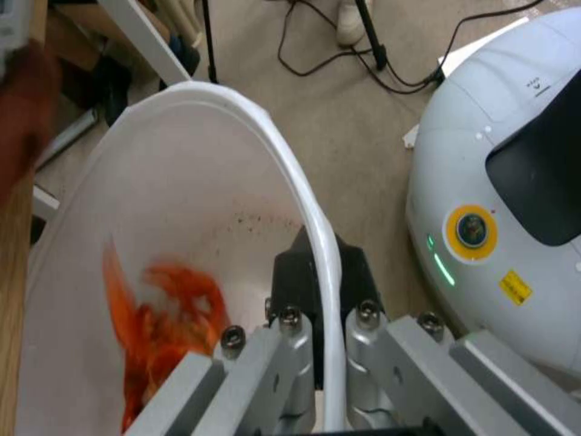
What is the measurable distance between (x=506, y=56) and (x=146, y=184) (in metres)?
0.755

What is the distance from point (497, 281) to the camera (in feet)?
1.730

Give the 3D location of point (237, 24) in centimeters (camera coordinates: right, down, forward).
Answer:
(-26.0, -70.4, 141.9)

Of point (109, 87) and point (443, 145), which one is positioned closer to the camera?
point (443, 145)

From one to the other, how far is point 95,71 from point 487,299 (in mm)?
1761

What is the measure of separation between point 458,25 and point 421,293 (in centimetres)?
72.3

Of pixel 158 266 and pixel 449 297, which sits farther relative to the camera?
pixel 449 297

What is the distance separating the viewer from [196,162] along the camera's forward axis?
235mm

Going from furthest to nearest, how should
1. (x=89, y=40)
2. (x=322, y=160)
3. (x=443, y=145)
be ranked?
(x=89, y=40) → (x=322, y=160) → (x=443, y=145)

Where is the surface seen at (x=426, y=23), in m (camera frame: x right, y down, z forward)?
(0.499, -0.534, 1.069)

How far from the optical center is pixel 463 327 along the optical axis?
24.23 inches

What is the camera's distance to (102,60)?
1.465 metres

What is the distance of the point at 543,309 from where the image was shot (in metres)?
0.493

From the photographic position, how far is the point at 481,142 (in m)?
0.600

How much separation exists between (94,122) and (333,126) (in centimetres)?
127.8

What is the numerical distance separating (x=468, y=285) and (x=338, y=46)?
87.6cm

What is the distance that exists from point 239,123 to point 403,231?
2.503ft

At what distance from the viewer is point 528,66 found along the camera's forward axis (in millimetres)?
611

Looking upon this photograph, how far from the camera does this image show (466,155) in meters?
0.605

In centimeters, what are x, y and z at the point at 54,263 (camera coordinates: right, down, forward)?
(-18.3, 2.6, 22.4)

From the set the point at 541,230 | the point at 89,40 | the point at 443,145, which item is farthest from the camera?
the point at 89,40

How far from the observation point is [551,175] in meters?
0.537
